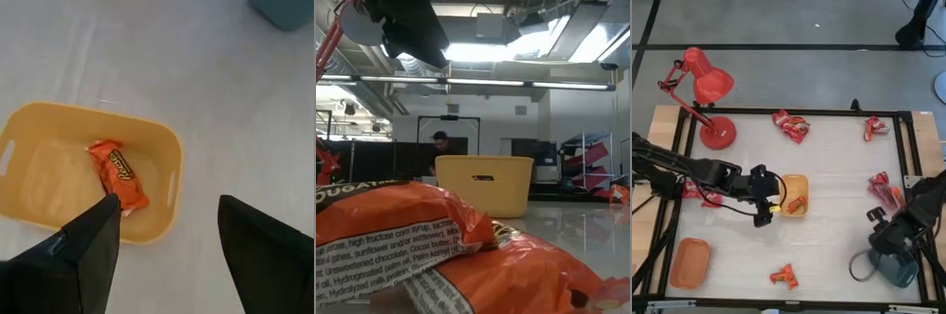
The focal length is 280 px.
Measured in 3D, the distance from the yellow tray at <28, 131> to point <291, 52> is 34.2 centimetres.
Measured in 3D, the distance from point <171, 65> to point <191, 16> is 9.4 centimetres.
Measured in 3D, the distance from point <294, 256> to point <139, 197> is 21.3 centimetres.
